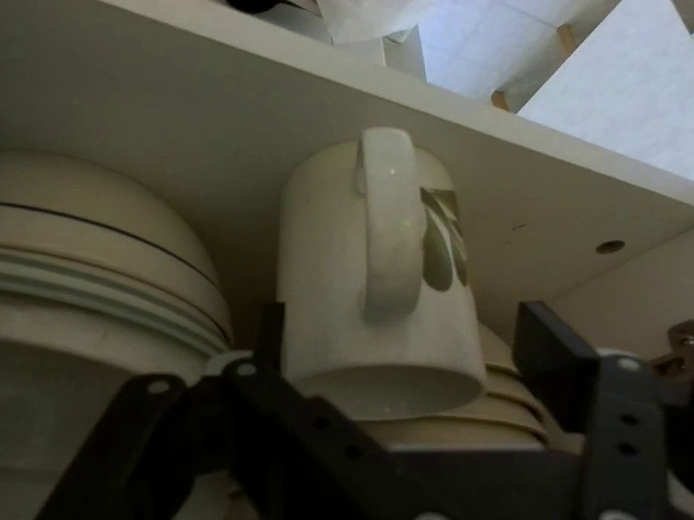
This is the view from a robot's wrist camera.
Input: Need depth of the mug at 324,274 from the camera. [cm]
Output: 19.0 centimeters.
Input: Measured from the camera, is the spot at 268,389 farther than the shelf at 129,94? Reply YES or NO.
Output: NO.
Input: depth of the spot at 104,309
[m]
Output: 0.170 meters.
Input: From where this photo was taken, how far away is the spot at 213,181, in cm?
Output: 23.5 centimeters.
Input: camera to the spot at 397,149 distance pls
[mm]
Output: 178 millimeters.
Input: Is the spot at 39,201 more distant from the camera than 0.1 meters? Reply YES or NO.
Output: YES.
